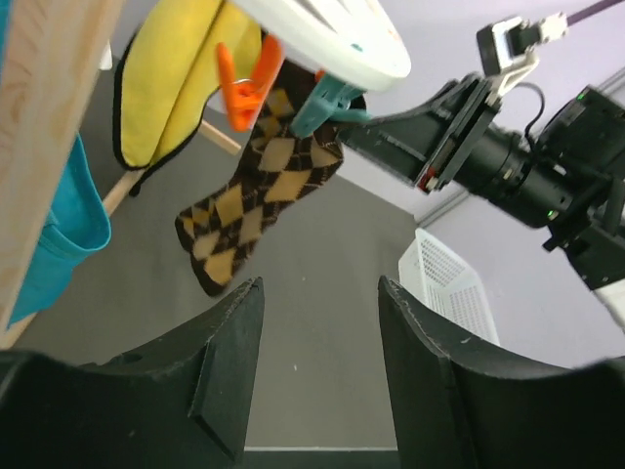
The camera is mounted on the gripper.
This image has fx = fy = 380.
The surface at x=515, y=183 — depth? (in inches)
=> 12.7 in
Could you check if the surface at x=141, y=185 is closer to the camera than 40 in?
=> yes
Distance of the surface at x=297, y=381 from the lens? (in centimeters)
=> 60.4 cm
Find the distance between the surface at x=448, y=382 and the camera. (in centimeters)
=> 6.8 cm
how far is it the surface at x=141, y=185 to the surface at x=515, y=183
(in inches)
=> 21.4 in
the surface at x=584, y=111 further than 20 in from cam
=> no
